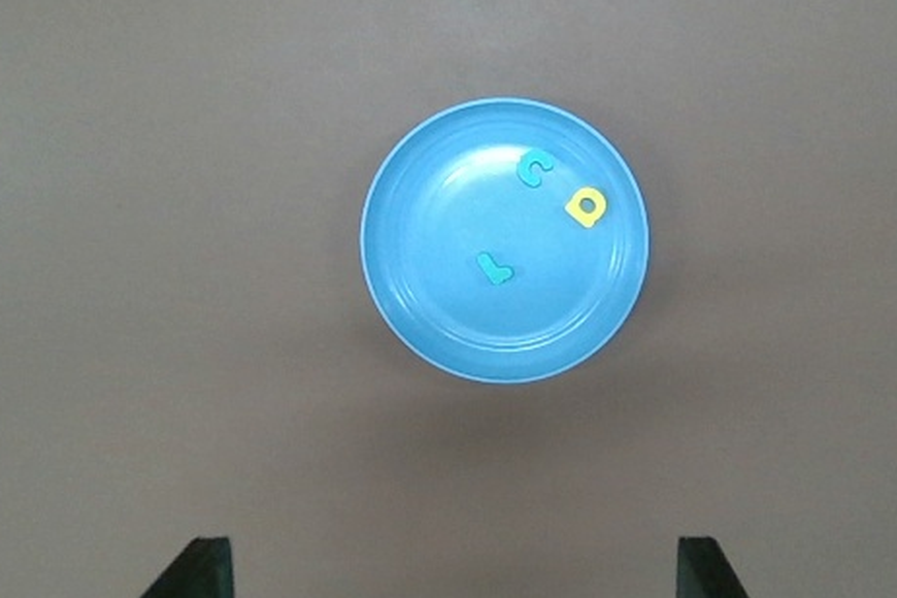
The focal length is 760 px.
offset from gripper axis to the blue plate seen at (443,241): 34 mm left, 49 mm up
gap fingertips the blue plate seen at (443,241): 380 mm
